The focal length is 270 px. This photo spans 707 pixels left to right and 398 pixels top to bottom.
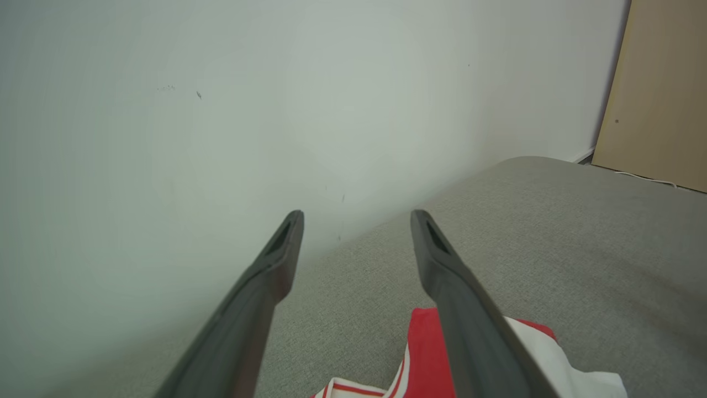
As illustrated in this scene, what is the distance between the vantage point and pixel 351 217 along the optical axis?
553 millimetres

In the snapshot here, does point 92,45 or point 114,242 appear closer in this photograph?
point 92,45

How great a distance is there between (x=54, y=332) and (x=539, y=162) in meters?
0.877

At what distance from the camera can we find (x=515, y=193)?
45.0cm

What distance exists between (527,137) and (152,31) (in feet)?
2.994

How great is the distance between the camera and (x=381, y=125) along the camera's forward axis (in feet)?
1.713

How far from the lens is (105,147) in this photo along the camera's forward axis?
1.060 feet

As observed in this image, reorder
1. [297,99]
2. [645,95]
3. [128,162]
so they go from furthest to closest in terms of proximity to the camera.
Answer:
[645,95] → [297,99] → [128,162]

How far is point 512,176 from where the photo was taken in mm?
515

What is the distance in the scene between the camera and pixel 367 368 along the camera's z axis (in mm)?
223

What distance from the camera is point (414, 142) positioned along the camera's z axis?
22.79 inches

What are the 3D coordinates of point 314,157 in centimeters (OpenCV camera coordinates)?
(-6.2, -5.7, 47.1)

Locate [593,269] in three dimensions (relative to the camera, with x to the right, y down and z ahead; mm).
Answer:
(265, 86, 281)

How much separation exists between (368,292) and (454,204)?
23.5 cm

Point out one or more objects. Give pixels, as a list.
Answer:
- beige panel [658,94]

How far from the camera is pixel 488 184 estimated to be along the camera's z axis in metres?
0.499

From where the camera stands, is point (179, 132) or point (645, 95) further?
point (645, 95)

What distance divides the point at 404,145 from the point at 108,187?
48.8cm
